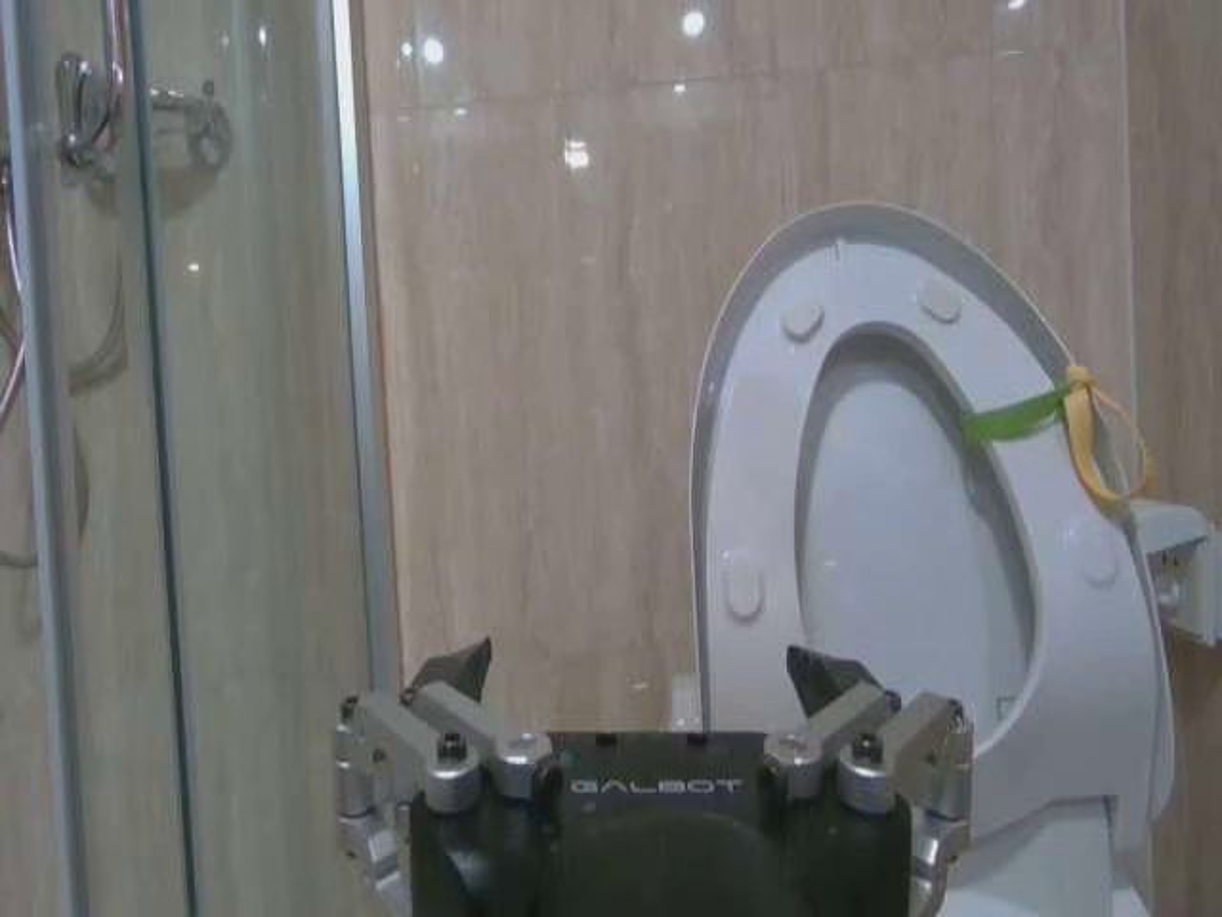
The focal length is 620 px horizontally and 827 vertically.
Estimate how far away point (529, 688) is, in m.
0.83
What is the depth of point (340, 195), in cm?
84.3
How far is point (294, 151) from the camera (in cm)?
76.8
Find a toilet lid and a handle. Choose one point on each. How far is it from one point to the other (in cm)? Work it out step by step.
Toilet lid: pixel (909, 553), depth ≈ 59.0 cm
Handle: pixel (90, 96), depth ≈ 46.1 cm
Difference in the image plane ≈ 72.3 cm
Depth difference = 59.0 - 46.1 = 12.9 cm
Total distance = √(difference in the image plane² + depth difference²) = √(72.3² + 12.9²) = 73.4 cm
